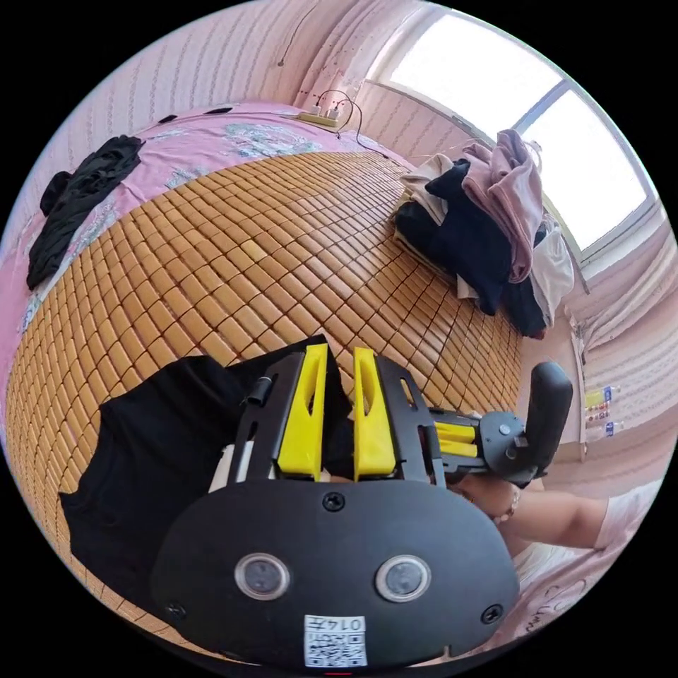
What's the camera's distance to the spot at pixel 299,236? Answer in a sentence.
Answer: It's roughly 9.5 inches from the lens.
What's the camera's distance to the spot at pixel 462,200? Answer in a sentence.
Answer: It's roughly 10.1 inches from the lens.
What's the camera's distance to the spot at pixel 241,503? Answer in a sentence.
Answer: It's roughly 1.7 inches from the lens.
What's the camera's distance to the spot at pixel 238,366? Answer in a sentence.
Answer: It's roughly 6.4 inches from the lens.
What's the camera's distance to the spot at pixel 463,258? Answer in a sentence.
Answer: It's roughly 12.3 inches from the lens.
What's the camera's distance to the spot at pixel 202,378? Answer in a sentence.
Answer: It's roughly 5.6 inches from the lens.
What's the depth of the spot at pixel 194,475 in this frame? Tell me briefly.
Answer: 4.6 inches from the camera.
